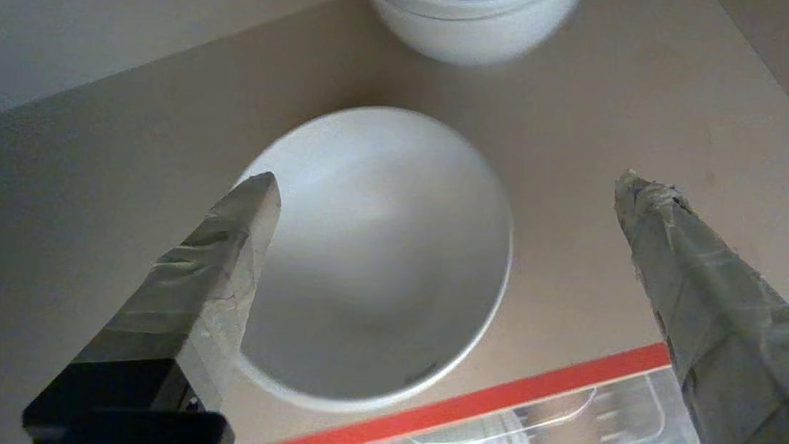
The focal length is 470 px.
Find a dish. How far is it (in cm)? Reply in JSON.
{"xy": [376, 256], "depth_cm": 22.1}
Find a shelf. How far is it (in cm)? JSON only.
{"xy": [635, 141], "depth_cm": 23.1}
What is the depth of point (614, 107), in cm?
24.0
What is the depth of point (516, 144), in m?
0.244
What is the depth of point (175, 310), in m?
0.083
